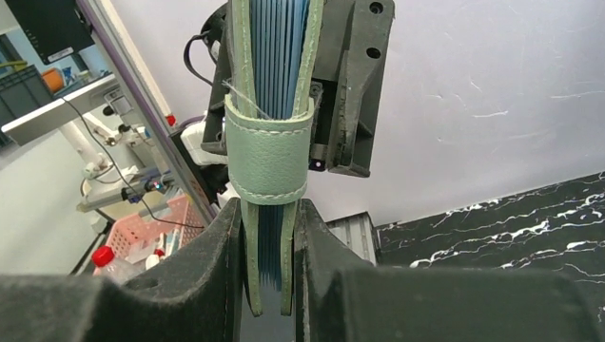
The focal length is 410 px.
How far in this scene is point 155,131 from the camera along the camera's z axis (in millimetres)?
732

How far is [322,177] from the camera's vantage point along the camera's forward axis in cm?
81.2

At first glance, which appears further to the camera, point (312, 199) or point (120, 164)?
point (120, 164)

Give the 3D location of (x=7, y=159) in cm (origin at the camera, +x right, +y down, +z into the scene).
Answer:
(-173.6, -7.0, 235.9)

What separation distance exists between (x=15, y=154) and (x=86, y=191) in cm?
141.1

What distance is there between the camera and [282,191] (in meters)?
0.117

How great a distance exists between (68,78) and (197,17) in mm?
2906

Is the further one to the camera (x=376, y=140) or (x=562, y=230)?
(x=376, y=140)

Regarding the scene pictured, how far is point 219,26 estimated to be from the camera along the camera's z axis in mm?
308

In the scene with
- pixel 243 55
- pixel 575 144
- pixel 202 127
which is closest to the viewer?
pixel 243 55

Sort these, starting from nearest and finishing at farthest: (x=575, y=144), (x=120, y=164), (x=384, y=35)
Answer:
(x=384, y=35)
(x=575, y=144)
(x=120, y=164)

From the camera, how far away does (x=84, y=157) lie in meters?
1.280

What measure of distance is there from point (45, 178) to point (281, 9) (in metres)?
2.948

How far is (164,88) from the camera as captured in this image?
738 mm

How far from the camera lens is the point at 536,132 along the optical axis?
2.435ft

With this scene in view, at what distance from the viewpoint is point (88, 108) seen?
0.926 metres

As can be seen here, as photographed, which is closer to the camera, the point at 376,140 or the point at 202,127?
the point at 202,127

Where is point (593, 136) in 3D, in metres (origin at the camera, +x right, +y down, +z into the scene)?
(0.519, -0.062, 0.740)

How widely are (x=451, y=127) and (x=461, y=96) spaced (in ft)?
0.197

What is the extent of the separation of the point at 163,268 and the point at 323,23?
0.620ft

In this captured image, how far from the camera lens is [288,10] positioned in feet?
0.329

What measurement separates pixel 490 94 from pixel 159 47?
57.7cm

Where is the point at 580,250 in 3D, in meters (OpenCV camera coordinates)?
(0.402, 0.115, 0.605)
